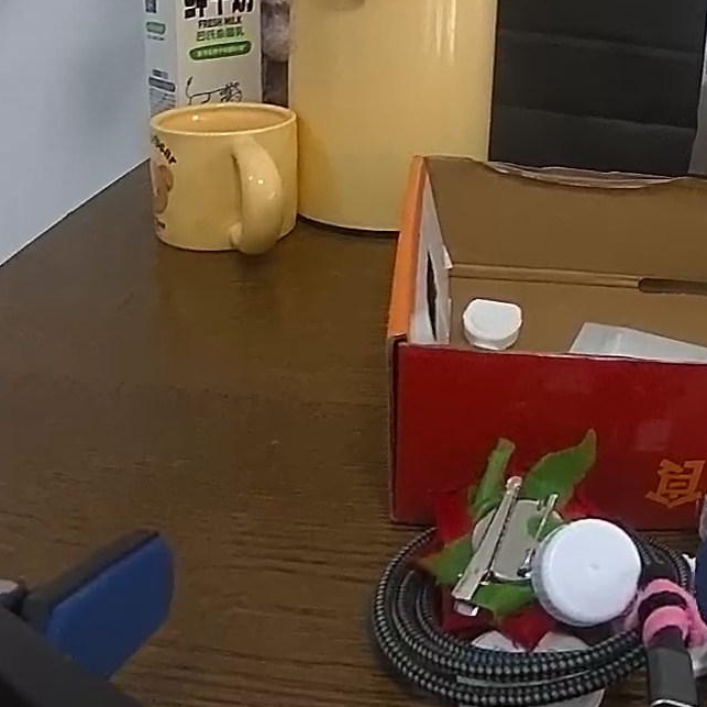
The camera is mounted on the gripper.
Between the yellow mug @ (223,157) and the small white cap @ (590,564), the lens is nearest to the small white cap.
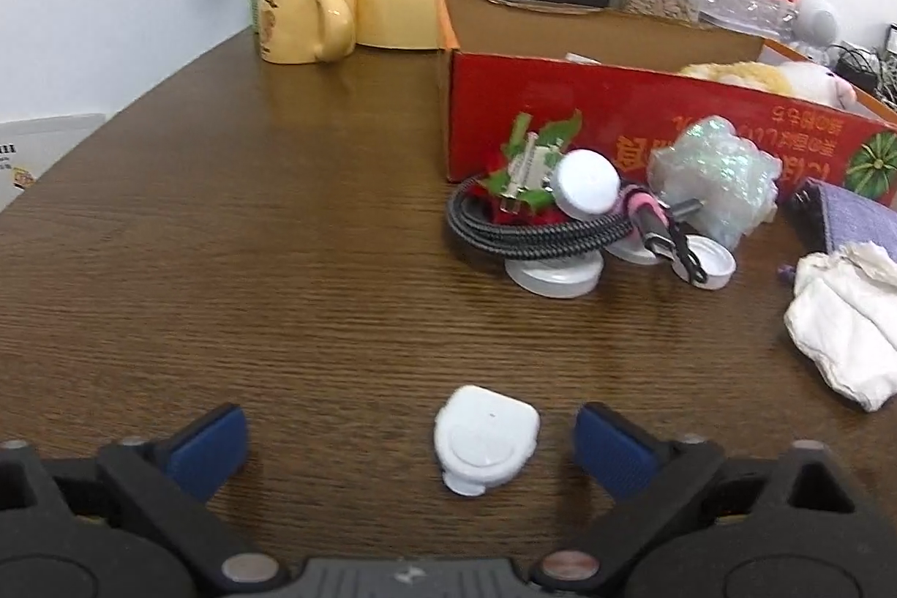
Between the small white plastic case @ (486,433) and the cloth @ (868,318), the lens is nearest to the small white plastic case.
